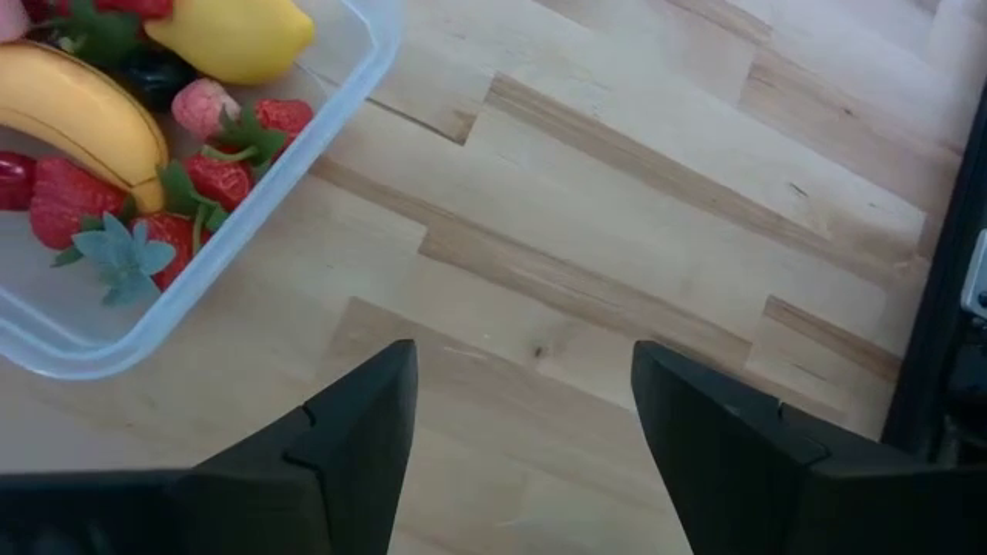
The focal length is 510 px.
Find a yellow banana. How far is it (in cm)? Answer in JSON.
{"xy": [77, 114], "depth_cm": 18.5}
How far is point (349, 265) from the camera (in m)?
0.234
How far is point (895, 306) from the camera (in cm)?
29.1
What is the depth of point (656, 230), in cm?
26.5
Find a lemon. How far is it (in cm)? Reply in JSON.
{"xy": [233, 33], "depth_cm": 19.6}
